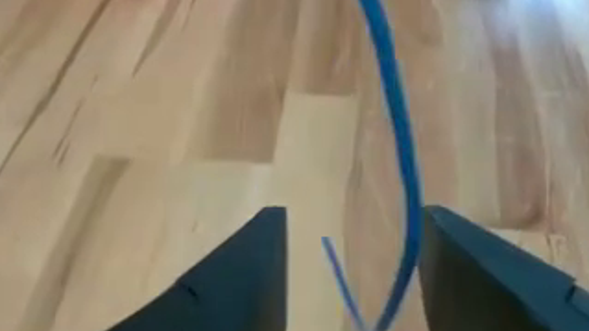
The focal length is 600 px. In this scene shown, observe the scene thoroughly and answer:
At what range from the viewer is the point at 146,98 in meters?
0.326

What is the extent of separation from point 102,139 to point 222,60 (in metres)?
0.086

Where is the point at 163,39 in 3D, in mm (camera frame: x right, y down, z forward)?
(-81, -77, 361)

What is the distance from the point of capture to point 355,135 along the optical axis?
1.009 ft

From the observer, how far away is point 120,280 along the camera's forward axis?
9.92 inches

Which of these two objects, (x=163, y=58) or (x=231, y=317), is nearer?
(x=231, y=317)

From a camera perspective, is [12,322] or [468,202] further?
[468,202]

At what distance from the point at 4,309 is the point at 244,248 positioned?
7.83 inches

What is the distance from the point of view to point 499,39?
14.15 inches

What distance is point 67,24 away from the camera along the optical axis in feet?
1.221

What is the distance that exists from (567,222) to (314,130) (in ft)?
0.414

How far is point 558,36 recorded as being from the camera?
0.362m

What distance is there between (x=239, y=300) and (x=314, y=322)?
0.580 ft

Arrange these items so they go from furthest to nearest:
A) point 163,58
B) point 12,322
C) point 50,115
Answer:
point 163,58 → point 50,115 → point 12,322

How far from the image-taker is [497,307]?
0.073 meters

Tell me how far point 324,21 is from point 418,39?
0.060 meters

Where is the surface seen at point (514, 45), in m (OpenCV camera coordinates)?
(0.131, -0.072, 0.357)

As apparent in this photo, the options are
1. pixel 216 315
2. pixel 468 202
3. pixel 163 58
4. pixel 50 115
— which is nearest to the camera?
pixel 216 315

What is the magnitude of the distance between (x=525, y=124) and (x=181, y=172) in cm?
17.8

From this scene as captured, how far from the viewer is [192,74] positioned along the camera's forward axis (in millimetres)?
340

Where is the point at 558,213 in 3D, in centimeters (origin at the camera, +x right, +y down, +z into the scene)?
(11.9, 2.1, 27.4)

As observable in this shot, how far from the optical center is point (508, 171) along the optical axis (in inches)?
11.46

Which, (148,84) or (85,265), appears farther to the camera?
(148,84)
